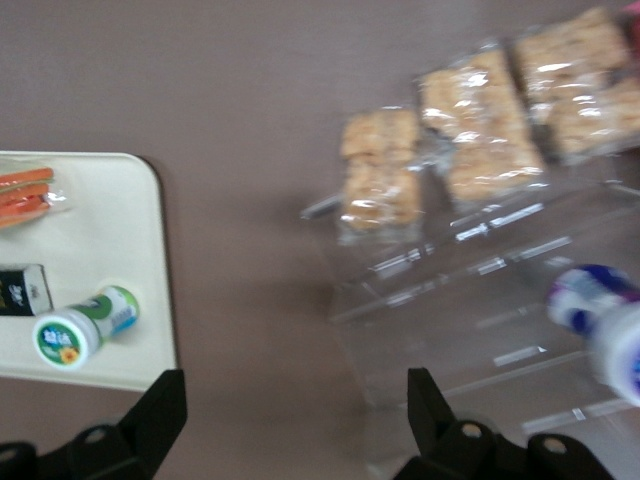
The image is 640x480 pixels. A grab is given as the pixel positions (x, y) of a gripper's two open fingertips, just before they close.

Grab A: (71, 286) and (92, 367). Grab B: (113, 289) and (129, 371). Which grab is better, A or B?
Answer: A

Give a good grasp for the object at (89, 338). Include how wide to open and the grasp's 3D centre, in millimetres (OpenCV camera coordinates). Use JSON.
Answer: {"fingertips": [[59, 295], [107, 360]], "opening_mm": 79, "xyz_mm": [-240, 88, 381]}

